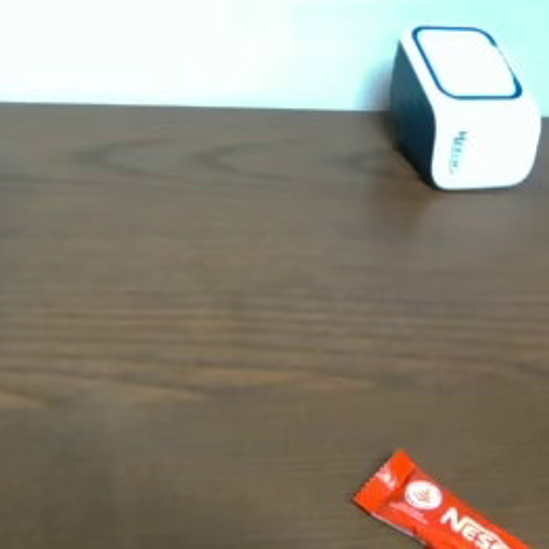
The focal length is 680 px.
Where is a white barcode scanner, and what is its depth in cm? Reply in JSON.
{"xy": [466, 115], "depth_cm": 48.1}
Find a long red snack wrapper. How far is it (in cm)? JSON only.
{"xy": [406, 499], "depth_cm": 28.2}
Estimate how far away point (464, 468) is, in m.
0.310
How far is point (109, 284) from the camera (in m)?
0.386
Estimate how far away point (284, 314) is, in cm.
38.2
